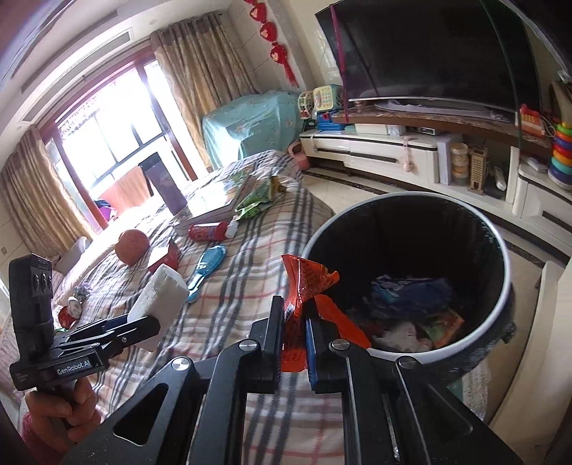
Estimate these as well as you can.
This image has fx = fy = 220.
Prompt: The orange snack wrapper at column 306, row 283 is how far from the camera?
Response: The orange snack wrapper at column 306, row 283 sits about 4.6 inches away.

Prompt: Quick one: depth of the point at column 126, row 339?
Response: I'd estimate 5.1 inches.

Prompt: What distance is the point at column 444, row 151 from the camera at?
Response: It's roughly 29.2 inches from the lens.

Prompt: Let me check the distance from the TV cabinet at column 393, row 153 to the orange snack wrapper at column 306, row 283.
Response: Approximately 45.1 inches.

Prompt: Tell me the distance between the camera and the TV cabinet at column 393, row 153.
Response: Somewhere near 39.3 inches.

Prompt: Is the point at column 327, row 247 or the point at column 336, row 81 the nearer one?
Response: It looks like the point at column 327, row 247 is nearer.

